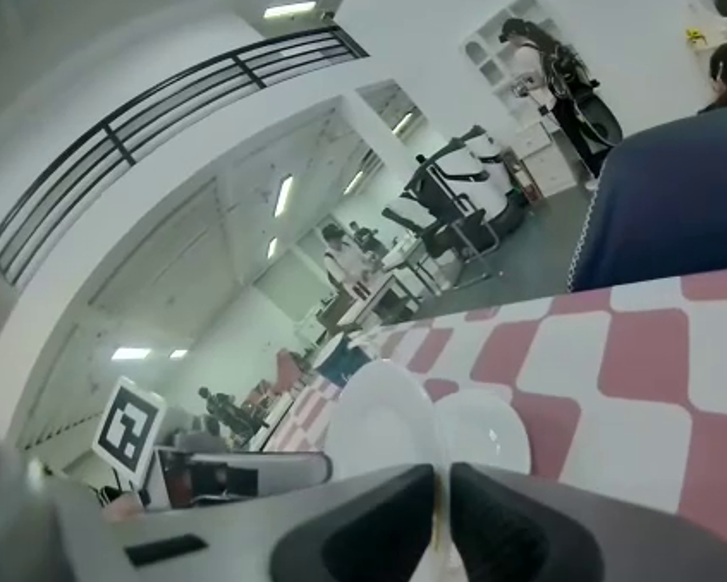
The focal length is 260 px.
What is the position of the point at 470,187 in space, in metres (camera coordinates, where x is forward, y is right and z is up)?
(2.259, 0.940, 1.001)

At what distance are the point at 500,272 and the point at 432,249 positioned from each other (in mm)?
609

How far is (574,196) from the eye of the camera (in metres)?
1.862

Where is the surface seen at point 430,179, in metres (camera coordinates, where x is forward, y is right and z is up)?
(2.398, 0.591, 1.088)

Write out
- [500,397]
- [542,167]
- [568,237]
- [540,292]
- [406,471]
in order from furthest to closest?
[542,167], [568,237], [540,292], [500,397], [406,471]

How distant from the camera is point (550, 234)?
1730 mm

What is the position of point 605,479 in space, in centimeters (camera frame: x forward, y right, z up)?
(7.8, 13.0, -10.5)

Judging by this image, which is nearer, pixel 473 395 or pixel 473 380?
pixel 473 395

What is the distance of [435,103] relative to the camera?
9.727 feet

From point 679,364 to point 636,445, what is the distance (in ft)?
0.213

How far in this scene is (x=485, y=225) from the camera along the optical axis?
2192mm

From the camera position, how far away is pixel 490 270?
197.7 centimetres

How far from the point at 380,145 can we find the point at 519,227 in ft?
6.158

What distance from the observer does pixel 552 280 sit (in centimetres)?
133.3

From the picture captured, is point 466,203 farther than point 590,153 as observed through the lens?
Yes

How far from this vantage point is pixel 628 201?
22.0cm

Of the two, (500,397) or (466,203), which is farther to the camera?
(466,203)

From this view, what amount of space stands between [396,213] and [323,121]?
247.4cm

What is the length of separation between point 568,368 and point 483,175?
2.587 meters

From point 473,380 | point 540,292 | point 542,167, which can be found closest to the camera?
point 473,380

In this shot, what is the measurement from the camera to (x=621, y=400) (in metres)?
0.103

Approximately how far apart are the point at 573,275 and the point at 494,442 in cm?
27.7

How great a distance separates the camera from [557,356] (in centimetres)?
17.5
